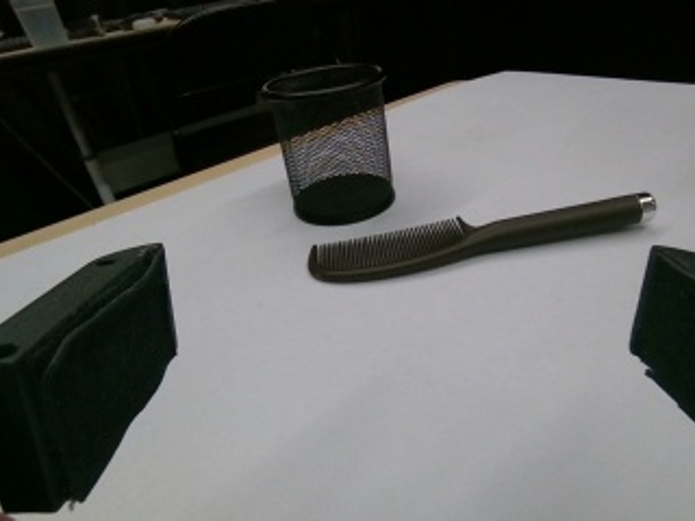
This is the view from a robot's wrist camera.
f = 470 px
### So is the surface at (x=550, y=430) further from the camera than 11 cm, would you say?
Yes.

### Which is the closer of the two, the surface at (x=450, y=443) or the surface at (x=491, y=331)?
The surface at (x=450, y=443).

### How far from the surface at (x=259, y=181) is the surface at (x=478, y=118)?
26.1 cm.

